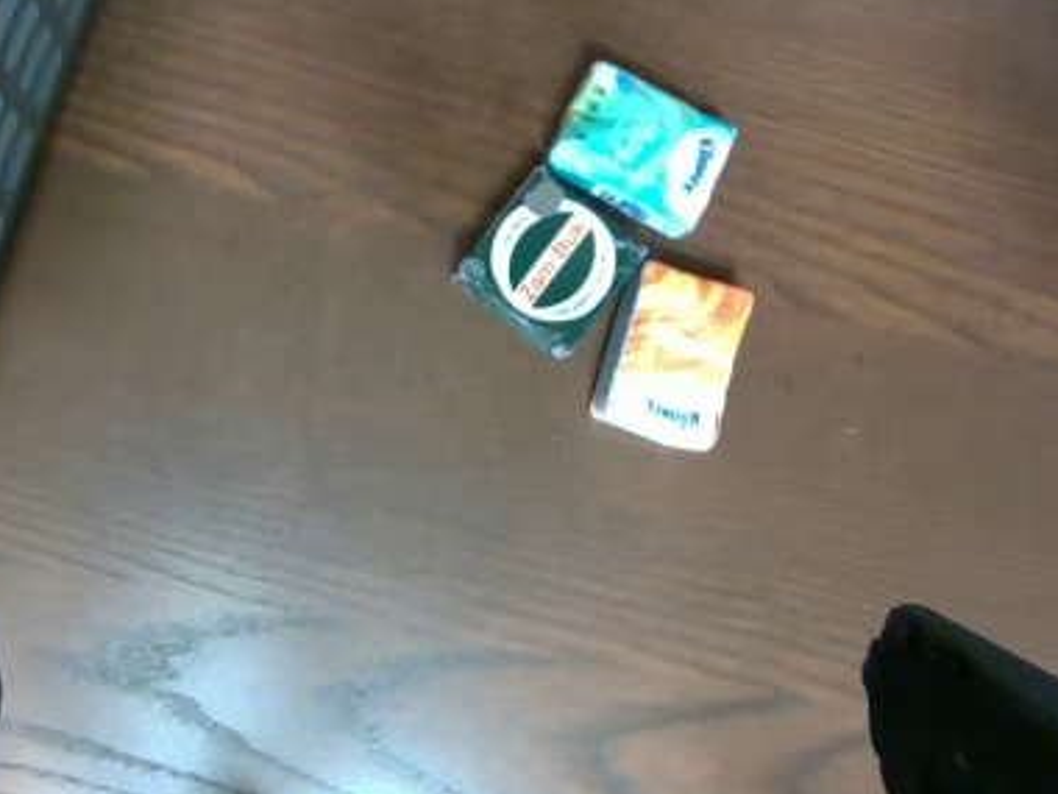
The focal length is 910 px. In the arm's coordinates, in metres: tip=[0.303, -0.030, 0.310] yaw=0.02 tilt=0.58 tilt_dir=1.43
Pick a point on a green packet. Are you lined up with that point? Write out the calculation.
Green packet: at (544, 271)
Going straight down, the gripper lands at: (349, 492)
Gap right in the picture: about 0.084 m
Gap up in the picture: about 0.098 m
Picture right, in the arm's axes = (cos(yaw), sin(yaw)) = (cos(0.02), sin(0.02)) = (1.000, 0.020)
Picture up, in the arm's axes = (-sin(yaw), cos(yaw)) = (-0.020, 1.000)
Move = gap right * picture right + gap up * picture up = 0.084 * (1.000, 0.020) + 0.098 * (-0.020, 1.000) = (0.082, 0.100) m
Goal = tip + move = (0.303, -0.030) + (0.082, 0.100) = (0.385, 0.070) m
Distance to move = sqrt(0.082^2 + 0.100^2) = 0.129 m
Lined up (within 0.02 m)? 0.129 >= 0.02, so no
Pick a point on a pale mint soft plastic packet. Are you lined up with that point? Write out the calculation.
Pale mint soft plastic packet: at (644, 149)
Going straight down, the gripper lands at: (349, 492)
Gap right in the picture: about 0.127 m
Gap up in the picture: about 0.153 m
Picture right, in the arm's axes = (cos(yaw), sin(yaw)) = (cos(0.02), sin(0.02)) = (1.000, 0.020)
Picture up, in the arm's axes = (-sin(yaw), cos(yaw)) = (-0.020, 1.000)
Move = gap right * picture right + gap up * picture up = 0.127 * (1.000, 0.020) + 0.153 * (-0.020, 1.000) = (0.124, 0.156) m
Goal = tip + move = (0.303, -0.030) + (0.124, 0.156) = (0.427, 0.126) m
Distance to move = sqrt(0.124^2 + 0.156^2) = 0.199 m
Lined up (within 0.02 m)? 0.199 >= 0.02, so no
